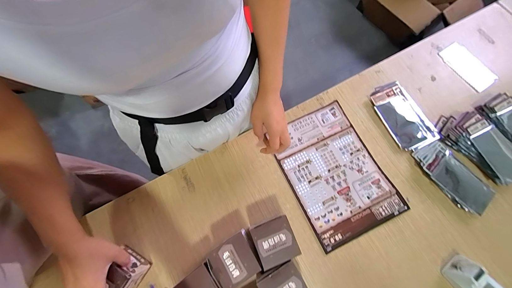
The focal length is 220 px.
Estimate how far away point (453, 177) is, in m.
0.467
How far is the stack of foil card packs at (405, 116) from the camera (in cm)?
53.2
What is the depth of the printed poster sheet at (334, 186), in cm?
50.2
